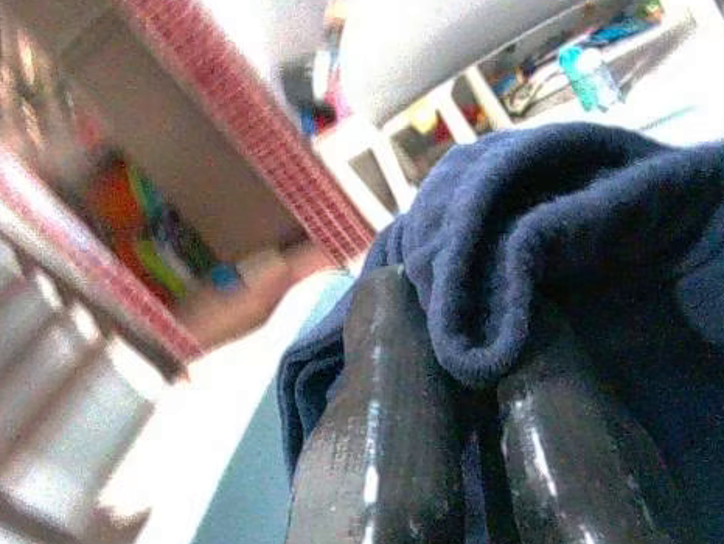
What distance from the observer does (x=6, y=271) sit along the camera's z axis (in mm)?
1060

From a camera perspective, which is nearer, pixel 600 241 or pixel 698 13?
pixel 600 241

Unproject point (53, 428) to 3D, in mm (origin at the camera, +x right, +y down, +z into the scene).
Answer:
(-495, 252, 1049)

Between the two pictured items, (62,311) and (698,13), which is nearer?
(698,13)

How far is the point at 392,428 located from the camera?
0.202 feet

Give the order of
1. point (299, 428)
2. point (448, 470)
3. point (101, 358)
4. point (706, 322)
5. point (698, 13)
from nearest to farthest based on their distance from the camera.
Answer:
1. point (448, 470)
2. point (706, 322)
3. point (299, 428)
4. point (698, 13)
5. point (101, 358)

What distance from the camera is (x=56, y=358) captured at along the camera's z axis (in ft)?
3.531

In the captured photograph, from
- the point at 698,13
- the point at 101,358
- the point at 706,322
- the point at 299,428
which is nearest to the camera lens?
the point at 706,322

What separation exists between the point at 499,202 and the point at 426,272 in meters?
0.012

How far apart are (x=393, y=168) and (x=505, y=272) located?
2.617ft

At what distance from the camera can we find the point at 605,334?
0.086 metres

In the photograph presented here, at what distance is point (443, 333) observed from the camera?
69 millimetres

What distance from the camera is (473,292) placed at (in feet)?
0.232

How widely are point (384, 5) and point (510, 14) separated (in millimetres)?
171

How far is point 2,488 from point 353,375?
1003 millimetres

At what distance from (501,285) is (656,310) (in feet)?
0.105

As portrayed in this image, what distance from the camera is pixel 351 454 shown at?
0.201 feet

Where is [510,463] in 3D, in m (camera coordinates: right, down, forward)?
(0.015, 0.019, 0.062)

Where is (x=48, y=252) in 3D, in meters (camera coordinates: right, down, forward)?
(-0.526, -0.033, 1.096)

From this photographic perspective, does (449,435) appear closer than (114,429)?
Yes

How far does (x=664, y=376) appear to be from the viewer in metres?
0.088

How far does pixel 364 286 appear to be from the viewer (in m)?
0.082
